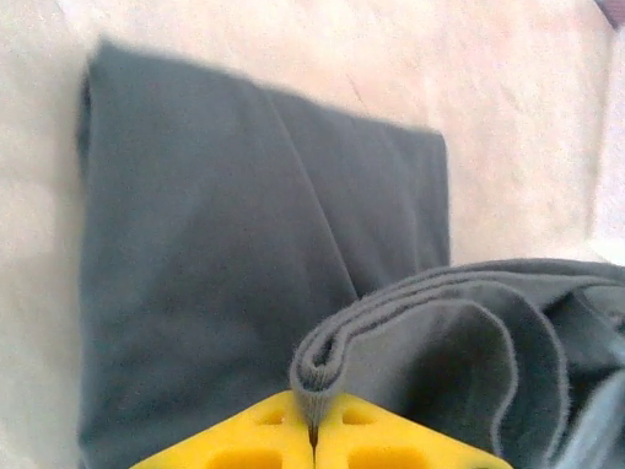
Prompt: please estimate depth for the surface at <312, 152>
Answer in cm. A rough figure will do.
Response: 23 centimetres

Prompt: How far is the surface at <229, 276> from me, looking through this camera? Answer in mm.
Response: 198 millimetres

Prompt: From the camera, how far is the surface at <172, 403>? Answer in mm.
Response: 182 millimetres

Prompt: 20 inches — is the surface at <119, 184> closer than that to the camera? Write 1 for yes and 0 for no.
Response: 1

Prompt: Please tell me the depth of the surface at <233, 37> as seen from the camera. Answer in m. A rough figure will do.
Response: 0.23 metres

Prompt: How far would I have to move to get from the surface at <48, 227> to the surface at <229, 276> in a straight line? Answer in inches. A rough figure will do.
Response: 3 inches

